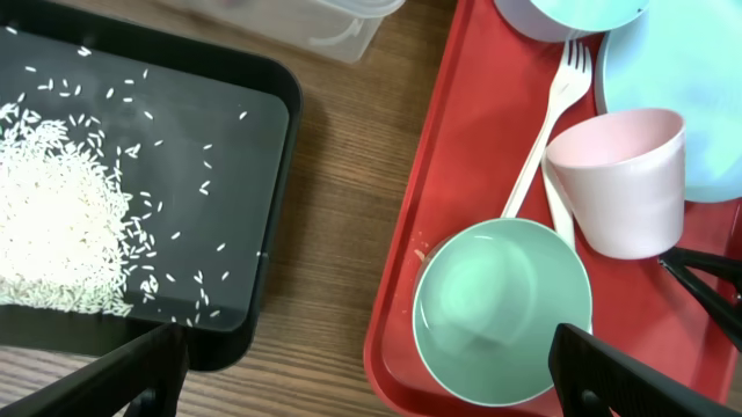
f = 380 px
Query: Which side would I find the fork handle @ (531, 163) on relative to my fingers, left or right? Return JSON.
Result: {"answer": "right"}
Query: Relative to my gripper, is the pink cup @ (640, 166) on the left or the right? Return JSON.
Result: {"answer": "right"}
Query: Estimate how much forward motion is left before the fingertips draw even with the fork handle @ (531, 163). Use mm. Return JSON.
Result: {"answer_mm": 198}
